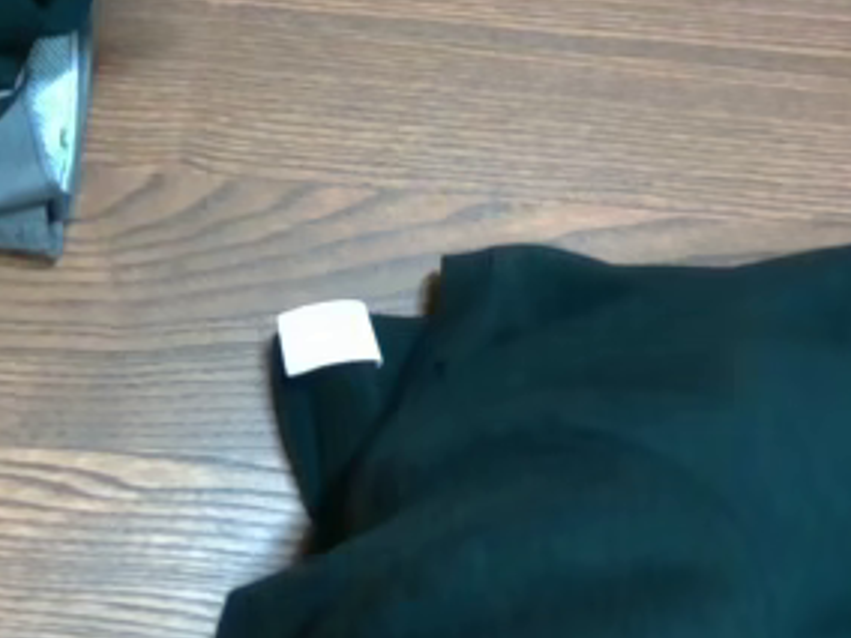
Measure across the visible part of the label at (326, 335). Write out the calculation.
Actual size ≈ 3.7 cm
Edges: (279, 343), (373, 329)
Size in the image = √((373 − 279)² + (343 − 329)²) = 95 px
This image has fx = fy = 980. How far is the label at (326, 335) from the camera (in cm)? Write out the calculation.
Distance from the camera = focal length × actual size ÷ size in the image = 980 × 3.7 ÷ 95 = 38.2 cm
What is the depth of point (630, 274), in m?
0.394
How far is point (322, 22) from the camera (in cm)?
43.7
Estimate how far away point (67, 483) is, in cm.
36.0
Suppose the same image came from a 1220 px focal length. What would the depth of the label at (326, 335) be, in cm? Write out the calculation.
Distance from the camera = focal length × actual size ÷ size in the image = 1220 × 3.7 ÷ 95 = 47.5 cm
